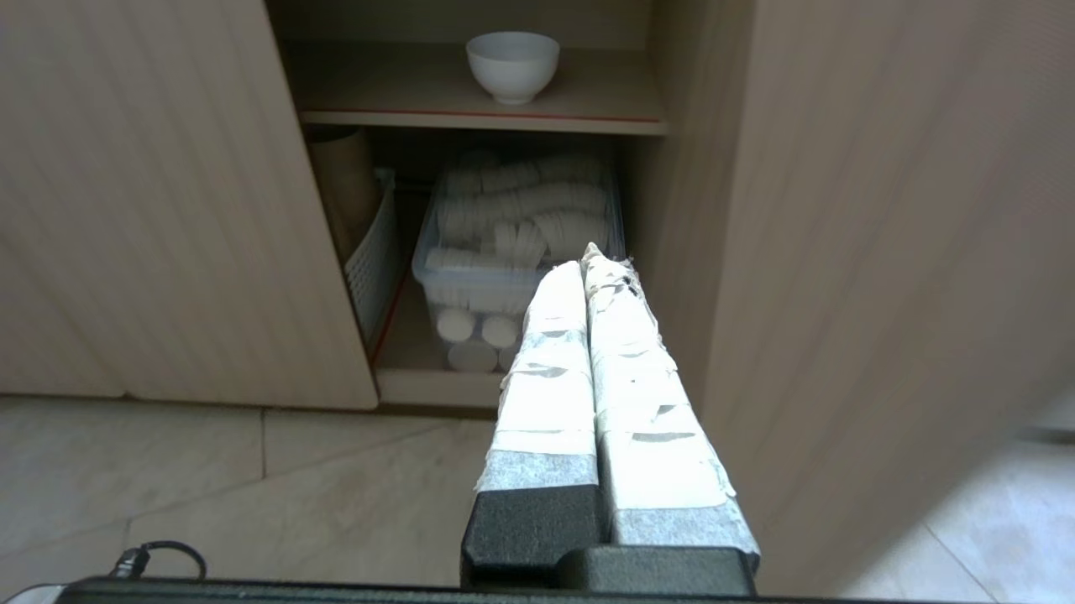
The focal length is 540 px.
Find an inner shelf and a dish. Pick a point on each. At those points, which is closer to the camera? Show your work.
Inner shelf: at (403, 93), depth ≈ 70.0 cm
Dish: at (512, 65), depth ≈ 62.5 cm
Depths: 62.5 < 70.0
Closer to the camera: dish
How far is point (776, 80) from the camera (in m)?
0.365
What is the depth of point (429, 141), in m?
1.081
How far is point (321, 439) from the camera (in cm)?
88.6
